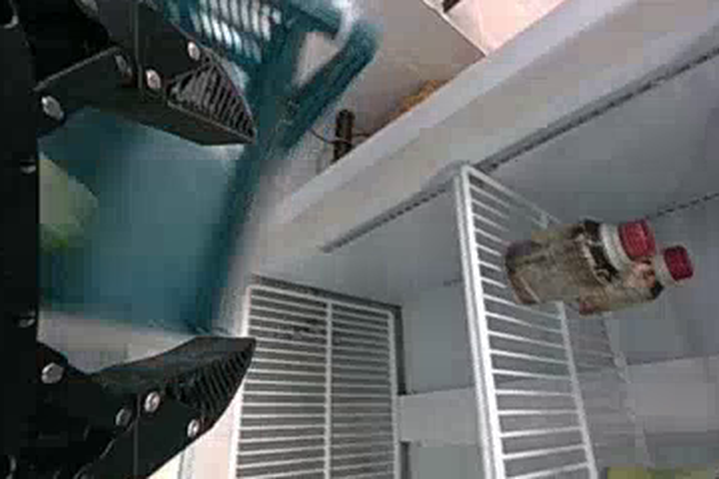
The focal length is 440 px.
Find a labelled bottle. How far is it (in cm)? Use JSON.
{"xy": [574, 258], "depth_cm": 38.3}
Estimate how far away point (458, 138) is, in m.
0.424
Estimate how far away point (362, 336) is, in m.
0.869
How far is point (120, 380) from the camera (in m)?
0.120
